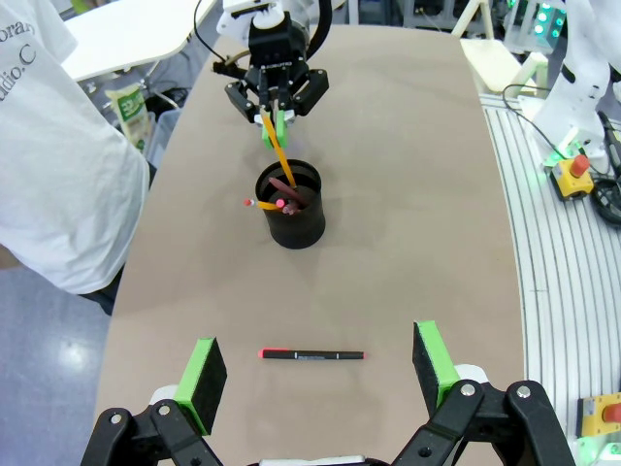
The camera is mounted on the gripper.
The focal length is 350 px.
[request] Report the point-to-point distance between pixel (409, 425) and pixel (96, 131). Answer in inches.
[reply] 27.2
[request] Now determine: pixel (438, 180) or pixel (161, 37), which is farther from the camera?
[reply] pixel (161, 37)
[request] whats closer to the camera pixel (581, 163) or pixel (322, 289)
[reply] pixel (322, 289)
